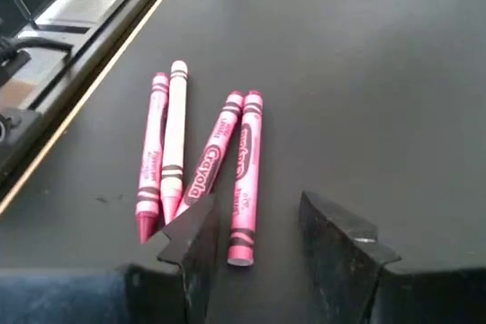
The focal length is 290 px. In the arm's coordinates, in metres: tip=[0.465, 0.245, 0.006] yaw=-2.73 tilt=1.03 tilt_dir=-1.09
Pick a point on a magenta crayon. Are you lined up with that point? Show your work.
Magenta crayon: pixel (240, 251)
Where the gripper would land if it went straight down: (262, 211)
Offset right in the image ≈ -0.008 m
Offset up in the image ≈ -0.016 m
Image right, in the arm's axes = (cos(yaw), sin(yaw)) = (cos(-2.73), sin(-2.73)) = (-0.916, -0.400)
Image up, in the arm's axes = (-sin(yaw), cos(yaw)) = (0.400, -0.916)
Move = offset right × image right + offset up × image up = -0.008 × (-0.916, -0.400) + (-0.016) × (0.400, -0.916) = (0.001, 0.018) m
New position = tip + move = (0.465, 0.245) + (0.001, 0.018) = (0.466, 0.263) m
Distance to move = √(0.001² + 0.018²) = 0.018 m
Lined up (within 0.02 m)? 0.018 < 0.02, so yes
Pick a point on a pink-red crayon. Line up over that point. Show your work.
Pink-red crayon: pixel (148, 185)
Where the gripper would land if it went straight down: (262, 211)
Offset right in the image ≈ -0.043 m
Offset up in the image ≈ 0.011 m
Image right, in the arm's axes = (cos(yaw), sin(yaw)) = (cos(-2.73), sin(-2.73)) = (-0.916, -0.400)
Image up, in the arm's axes = (-sin(yaw), cos(yaw)) = (0.400, -0.916)
Move = offset right × image right + offset up × image up = -0.043 × (-0.916, -0.400) + 0.011 × (0.400, -0.916) = (0.044, 0.007) m
New position = tip + move = (0.465, 0.245) + (0.044, 0.007) = (0.509, 0.252) m
Distance to move = √(0.044² + 0.007²) = 0.045 m
Lined up to begin with (within 0.02 m)? 0.045 ≥ 0.02, so no
